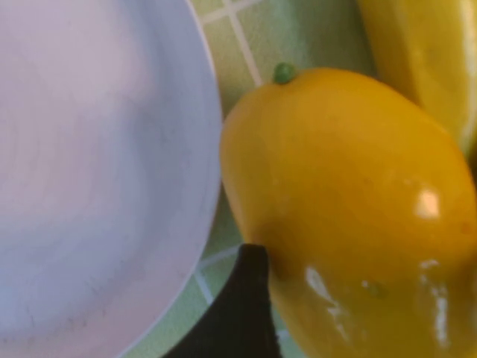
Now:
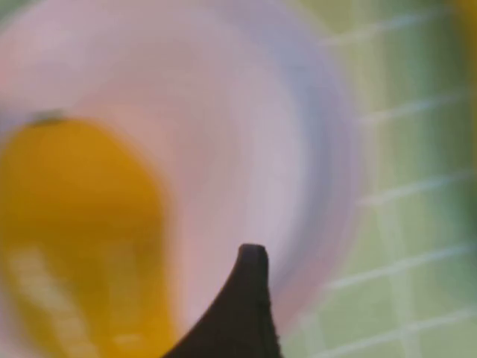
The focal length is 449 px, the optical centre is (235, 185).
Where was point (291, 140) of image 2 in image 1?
[105, 44]
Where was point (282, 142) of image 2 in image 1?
[94, 49]
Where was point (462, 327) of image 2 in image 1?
hidden
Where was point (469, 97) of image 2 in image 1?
out of view
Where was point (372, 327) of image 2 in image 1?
hidden
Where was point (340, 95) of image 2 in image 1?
out of view
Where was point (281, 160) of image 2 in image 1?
[96, 75]
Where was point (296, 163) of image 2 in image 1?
[118, 78]
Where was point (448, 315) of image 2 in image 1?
hidden
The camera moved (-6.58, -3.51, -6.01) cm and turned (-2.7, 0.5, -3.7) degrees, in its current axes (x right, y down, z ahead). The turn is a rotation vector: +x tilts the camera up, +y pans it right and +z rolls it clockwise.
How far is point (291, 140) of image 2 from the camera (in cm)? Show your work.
Same point in image 1: (105, 44)
Lens distortion: small
Without the rotation = (105, 44) rotated by (2.7, -0.5, 3.7) degrees = (109, 12)
Parallax in x = 109 - 291 = -182 px
Pixels from centre = 109 - 235 = -126 px
Depth = (focal length · move right - pixels from centre · move ahead) / parallax = (449 · (-6.58) - (-126) · (-6.01)) / (-182) = (-2954.42 - 757.26) / (-182) = -3711.68 / (-182) = 20.4 cm
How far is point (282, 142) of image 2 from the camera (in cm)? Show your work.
Same point in image 1: (94, 49)
Lens distortion: small
Without the rotation = (94, 49) rotated by (2.7, -0.5, 3.7) degrees = (97, 16)
Parallax in x = 97 - 282 = -185 px
Pixels from centre = 97 - 235 = -138 px
Depth = (focal length · move right - pixels from centre · move ahead) / parallax = (449 · (-6.58) - (-138) · (-6.01)) / (-185) = (-2954.42 - 829.38) / (-185) = -3783.8 / (-185) = 20.5 cm
